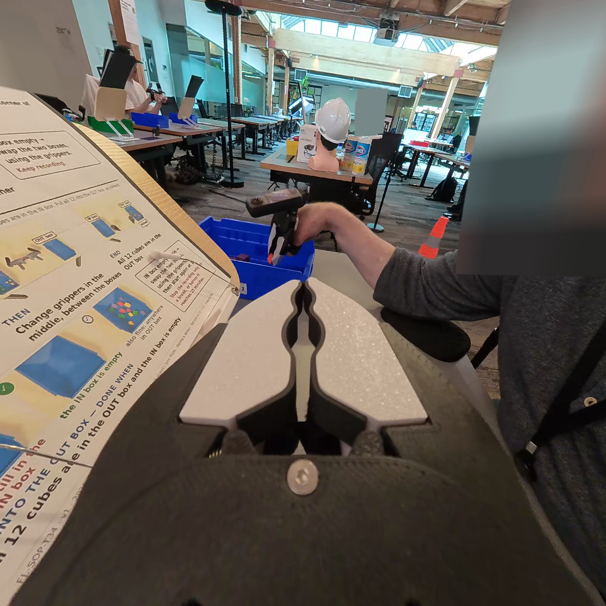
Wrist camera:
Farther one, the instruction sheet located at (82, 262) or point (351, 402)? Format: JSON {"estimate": "instruction sheet located at (82, 262)"}
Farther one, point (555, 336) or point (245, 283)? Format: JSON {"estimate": "point (245, 283)"}
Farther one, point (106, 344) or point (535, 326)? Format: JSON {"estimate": "point (535, 326)"}
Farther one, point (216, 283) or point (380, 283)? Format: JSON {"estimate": "point (380, 283)"}
